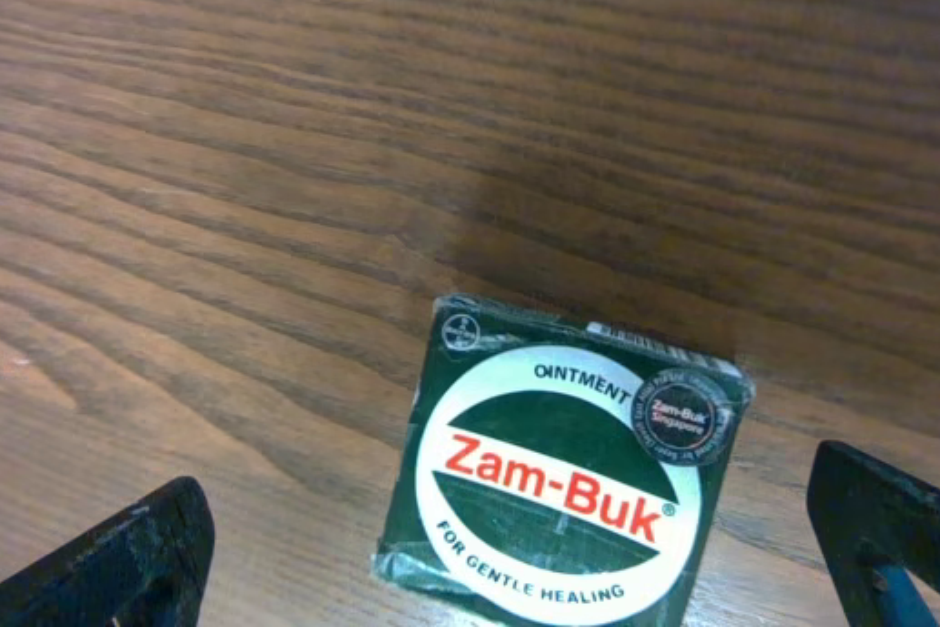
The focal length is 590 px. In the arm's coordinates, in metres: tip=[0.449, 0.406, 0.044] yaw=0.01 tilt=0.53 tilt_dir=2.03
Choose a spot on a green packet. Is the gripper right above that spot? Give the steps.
Green packet: at (577, 417)
Going straight down, the gripper lands at: (518, 477)
Offset right in the image: about 0.012 m
Offset up in the image: about 0.013 m
Image right, in the arm's axes = (cos(yaw), sin(yaw)) = (cos(0.01), sin(0.01)) = (1.000, 0.010)
Image up, in the arm's axes = (-sin(yaw), cos(yaw)) = (-0.010, 1.000)
Move = offset right * image right + offset up * image up = 0.012 * (1.000, 0.010) + 0.013 * (-0.010, 1.000) = (0.012, 0.013) m
Target = tip + move = (0.449, 0.406) + (0.012, 0.013) = (0.461, 0.419) m
Distance to move = sqrt(0.012^2 + 0.013^2) = 0.018 m
Lined up (within 0.02 m)? 0.018 < 0.02, so yes
